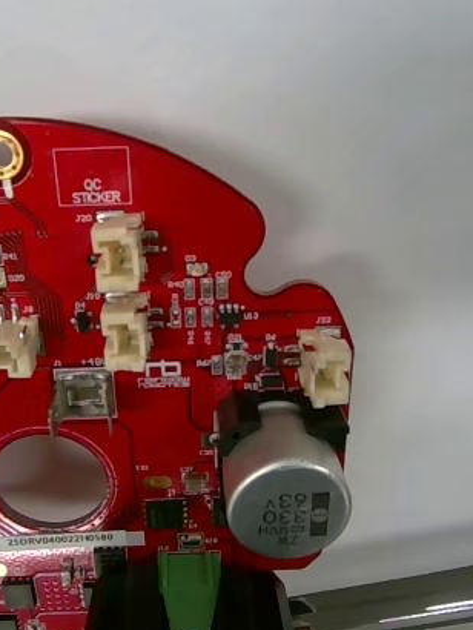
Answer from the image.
The surface at [195, 34] and the circuit board at [68, 334] sit about 46 mm from each other.
The distance from the camera to the surface at [378, 434] is 117 mm.
Between the surface at [384, 407] and the circuit board at [68, 334], the one lying at greater depth is the surface at [384, 407].
The surface at [99, 19] has a depth from the camera of 80 mm.
